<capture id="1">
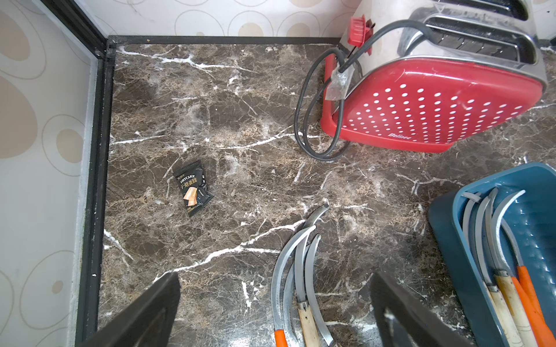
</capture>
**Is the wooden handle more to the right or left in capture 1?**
right

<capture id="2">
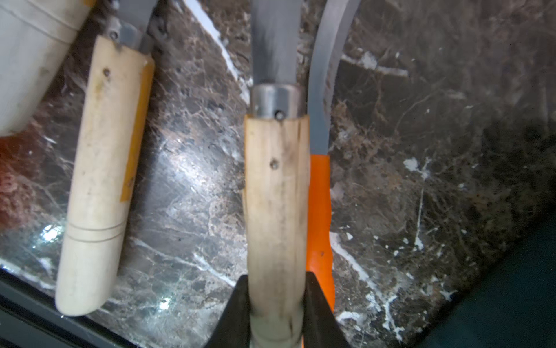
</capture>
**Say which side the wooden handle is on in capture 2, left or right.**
left

